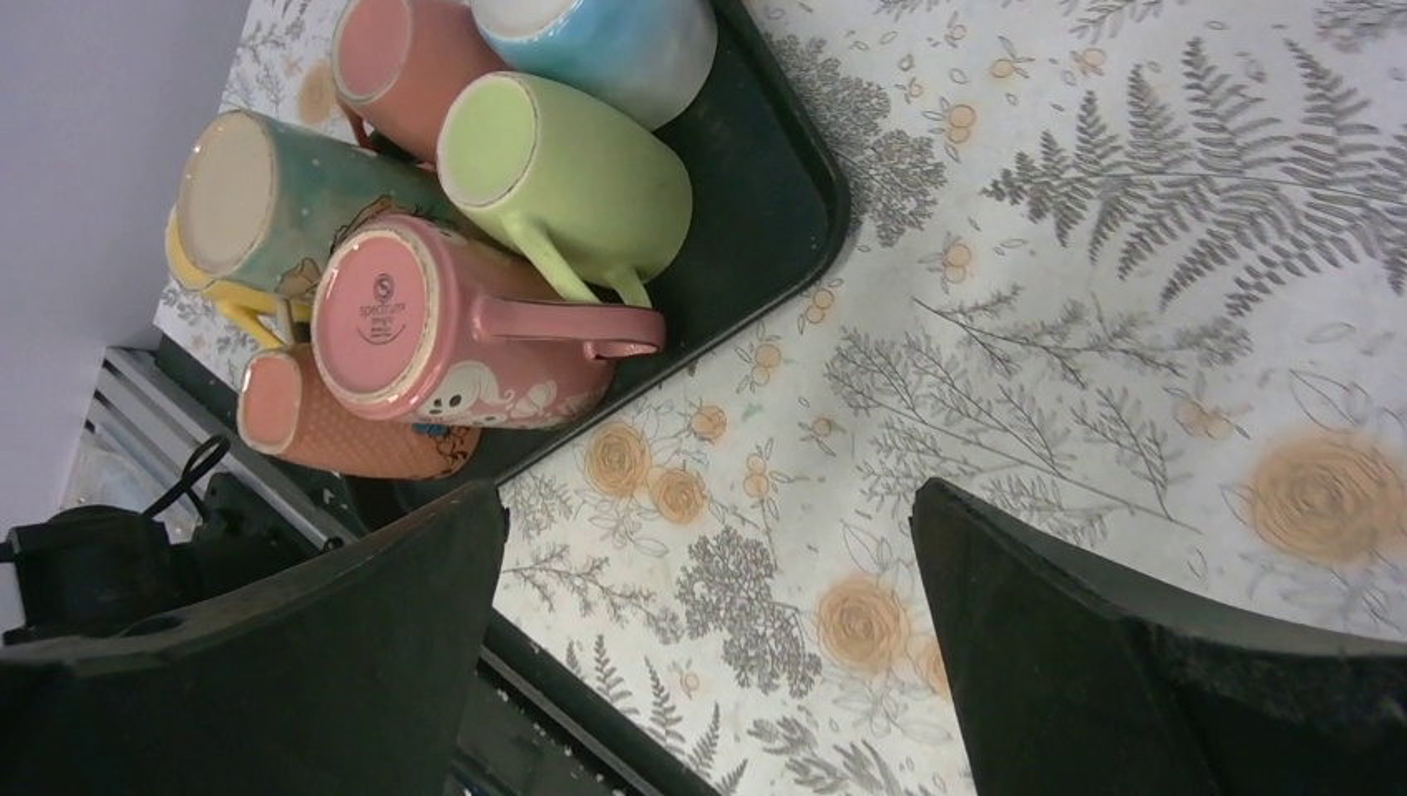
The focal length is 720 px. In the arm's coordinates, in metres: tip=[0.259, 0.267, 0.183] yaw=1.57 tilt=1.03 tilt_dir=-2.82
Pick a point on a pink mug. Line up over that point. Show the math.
Pink mug: pixel (412, 53)
Where the gripper would land: (905, 476)
Error right in the picture ≈ -0.184 m
Error up in the picture ≈ 0.185 m
Picture right, in the arm's axes = (cos(yaw), sin(yaw)) = (cos(1.57), sin(1.57)) = (0.001, 1.000)
Picture up, in the arm's axes = (-sin(yaw), cos(yaw)) = (-1.000, 0.001)
Move = error right × picture right + error up × picture up = -0.184 × (0.001, 1.000) + 0.185 × (-1.000, 0.001) = (-0.185, -0.184) m
Target = tip + move = (0.259, 0.267) + (-0.185, -0.184) = (0.074, 0.083) m
Distance to move = √((-0.185)² + (-0.184)²) = 0.261 m
Lined up before moving (within 0.02 m)? 0.261 ≥ 0.02, so no
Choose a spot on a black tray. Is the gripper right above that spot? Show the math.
Black tray: pixel (764, 241)
Where the gripper would land: (905, 476)
Error right in the picture ≈ -0.063 m
Error up in the picture ≈ 0.111 m
Picture right, in the arm's axes = (cos(yaw), sin(yaw)) = (cos(1.57), sin(1.57)) = (0.001, 1.000)
Picture up, in the arm's axes = (-sin(yaw), cos(yaw)) = (-1.000, 0.001)
Move = error right × picture right + error up × picture up = -0.063 × (0.001, 1.000) + 0.111 × (-1.000, 0.001) = (-0.111, -0.063) m
Target = tip + move = (0.259, 0.267) + (-0.111, -0.063) = (0.148, 0.204) m
Distance to move = √((-0.111)² + (-0.063)²) = 0.128 m
Lined up (within 0.02 m)? 0.128 ≥ 0.02, so no
